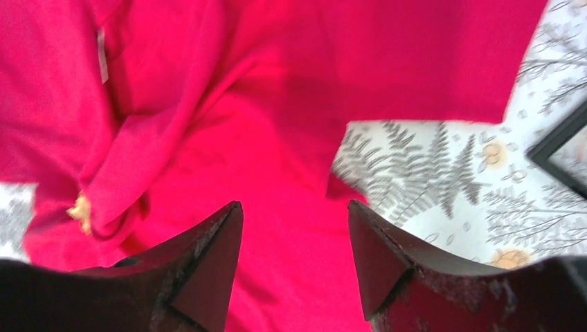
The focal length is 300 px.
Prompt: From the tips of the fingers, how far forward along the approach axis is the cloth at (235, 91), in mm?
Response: 111

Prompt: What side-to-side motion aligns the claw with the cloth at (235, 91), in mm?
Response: 46 to the left

